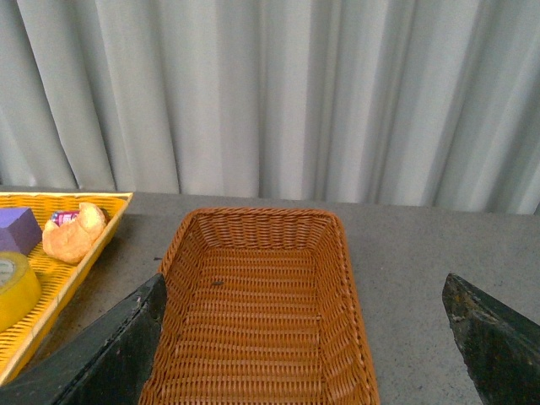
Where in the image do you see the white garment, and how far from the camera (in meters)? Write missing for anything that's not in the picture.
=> missing
Tell me the distance from the viewpoint to point (390, 376). Reply in plain English.
=> Point (390, 376) is at a depth of 0.366 m.
please estimate depth for point (110, 321)
Reply in plain English.
=> Point (110, 321) appears at a camera distance of 0.078 m.
What distance separates the brown basket @ (350, 279) from the camera? Reply in plain English. Write missing for anything that's not in the picture.
=> The estimated depth of the brown basket @ (350, 279) from the camera is 0.406 m.
